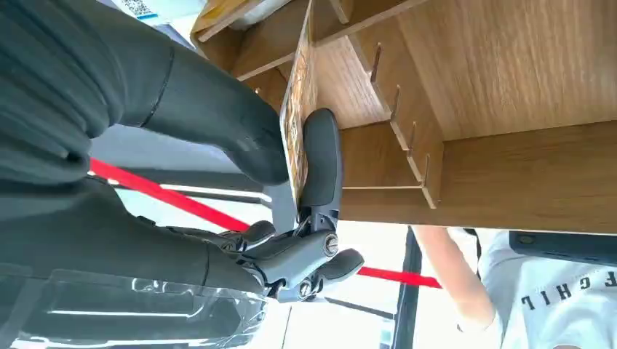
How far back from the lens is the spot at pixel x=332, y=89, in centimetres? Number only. 24.2
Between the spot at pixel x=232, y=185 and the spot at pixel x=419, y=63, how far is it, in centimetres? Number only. 353.8
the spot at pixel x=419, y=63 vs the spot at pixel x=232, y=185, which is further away spot at pixel x=232, y=185
